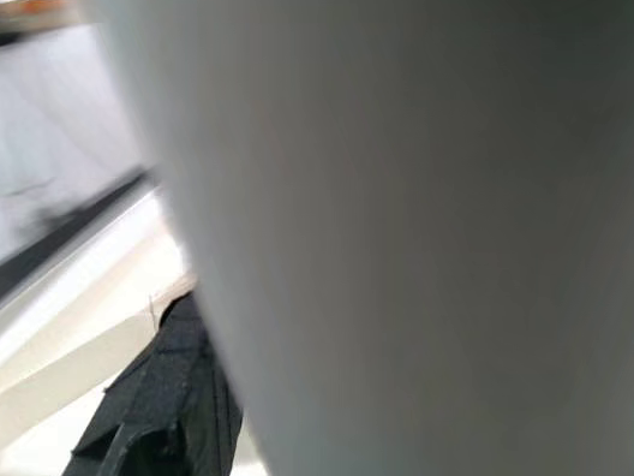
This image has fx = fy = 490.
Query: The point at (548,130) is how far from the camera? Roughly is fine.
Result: 2 inches
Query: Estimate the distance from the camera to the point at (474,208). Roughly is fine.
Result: 2 inches
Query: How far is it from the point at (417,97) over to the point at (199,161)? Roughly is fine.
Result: 1 inch
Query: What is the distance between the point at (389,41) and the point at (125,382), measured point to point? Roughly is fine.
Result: 2 inches
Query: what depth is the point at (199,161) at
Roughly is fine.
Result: 2 inches
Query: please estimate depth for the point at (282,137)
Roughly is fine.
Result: 2 inches
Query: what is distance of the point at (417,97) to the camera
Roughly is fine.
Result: 2 inches
